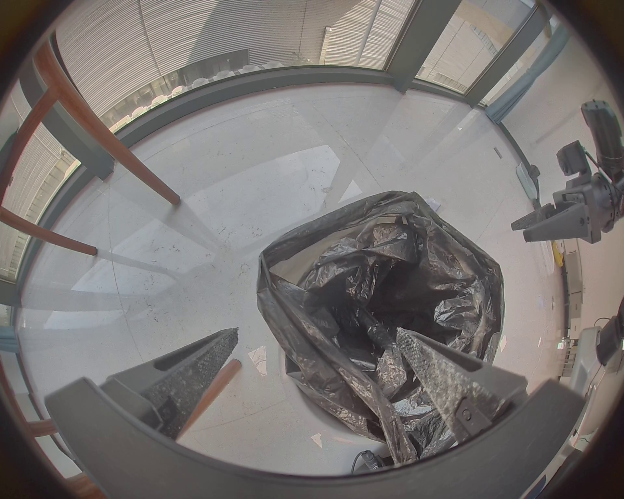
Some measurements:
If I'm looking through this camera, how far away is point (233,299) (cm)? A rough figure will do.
About 34 centimetres.

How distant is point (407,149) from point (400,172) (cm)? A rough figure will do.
About 16 centimetres.

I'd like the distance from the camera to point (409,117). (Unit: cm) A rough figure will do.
About 66 centimetres.

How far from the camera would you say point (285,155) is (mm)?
About 456 millimetres.

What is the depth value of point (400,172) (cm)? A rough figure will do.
About 53 centimetres.

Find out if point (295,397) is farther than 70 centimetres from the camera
No.

